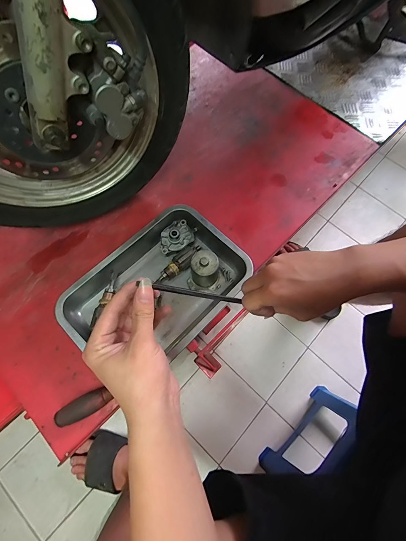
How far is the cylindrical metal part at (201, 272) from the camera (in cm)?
48.8
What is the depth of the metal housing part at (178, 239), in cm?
52.9
